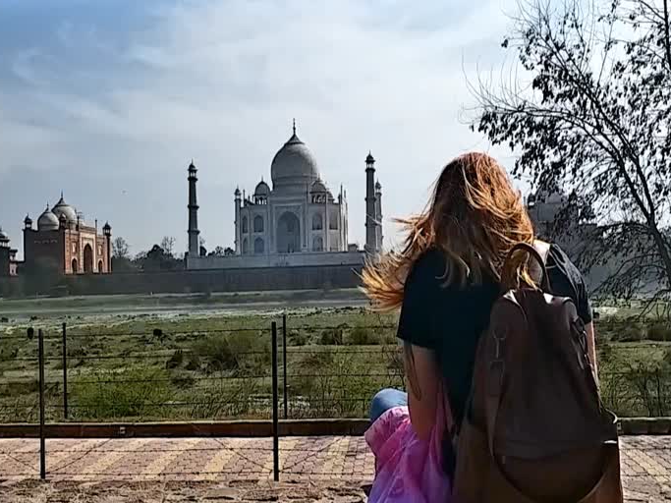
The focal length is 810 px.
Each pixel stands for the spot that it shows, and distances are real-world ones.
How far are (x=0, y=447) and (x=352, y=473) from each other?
3.21 metres

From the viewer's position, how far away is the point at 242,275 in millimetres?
60729

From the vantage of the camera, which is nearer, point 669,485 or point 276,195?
point 669,485

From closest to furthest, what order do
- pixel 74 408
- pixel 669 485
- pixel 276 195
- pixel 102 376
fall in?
pixel 669 485, pixel 74 408, pixel 102 376, pixel 276 195

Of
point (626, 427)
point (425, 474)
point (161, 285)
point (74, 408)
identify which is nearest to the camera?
point (425, 474)

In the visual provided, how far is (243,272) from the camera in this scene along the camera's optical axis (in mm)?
60979

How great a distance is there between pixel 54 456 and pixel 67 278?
55772 mm

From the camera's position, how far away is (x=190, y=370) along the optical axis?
46.1ft

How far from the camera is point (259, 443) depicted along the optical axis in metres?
6.72

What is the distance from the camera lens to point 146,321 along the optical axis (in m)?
31.4

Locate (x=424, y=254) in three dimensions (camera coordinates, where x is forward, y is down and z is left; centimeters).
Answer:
(204, 1, -22)

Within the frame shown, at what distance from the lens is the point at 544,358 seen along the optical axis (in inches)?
68.0

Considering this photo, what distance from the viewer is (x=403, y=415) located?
2.37 metres

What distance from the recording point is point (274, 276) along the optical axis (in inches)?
2346

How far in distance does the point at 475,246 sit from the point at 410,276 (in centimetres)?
18

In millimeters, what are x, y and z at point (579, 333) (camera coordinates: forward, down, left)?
(1781, 180, -536)

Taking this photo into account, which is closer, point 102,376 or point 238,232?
point 102,376

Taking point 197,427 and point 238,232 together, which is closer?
point 197,427

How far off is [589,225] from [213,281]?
2032 inches

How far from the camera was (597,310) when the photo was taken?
34.0 ft

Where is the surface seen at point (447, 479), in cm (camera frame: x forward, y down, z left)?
(202, 57, -28)

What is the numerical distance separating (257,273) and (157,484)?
2173 inches

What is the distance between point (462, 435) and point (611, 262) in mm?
8736
